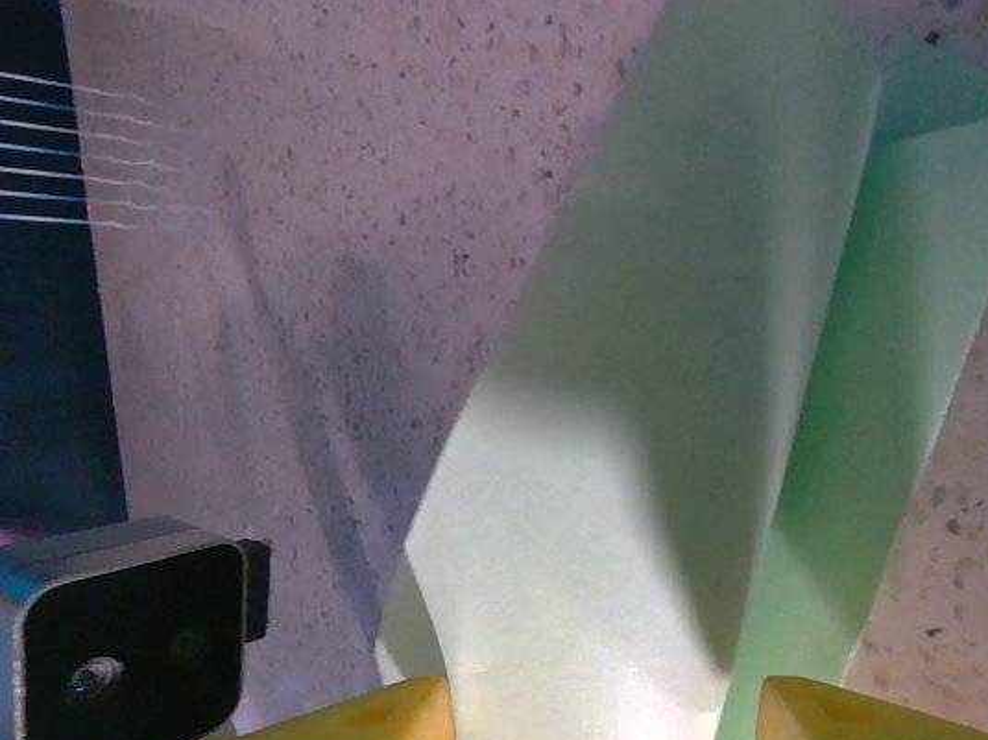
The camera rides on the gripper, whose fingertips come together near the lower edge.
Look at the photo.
What move do the gripper fingers need, in their own frame, to reach the pale green paper at (942, 194)?
A) left by 4 centimetres, down by 6 centimetres, forward by 2 centimetres
B) right by 4 centimetres, down by 6 centimetres, forward by 2 centimetres
C) right by 4 centimetres, up by 6 centimetres, forward by 2 centimetres
D) left by 4 centimetres, up by 6 centimetres, forward by 2 centimetres
C
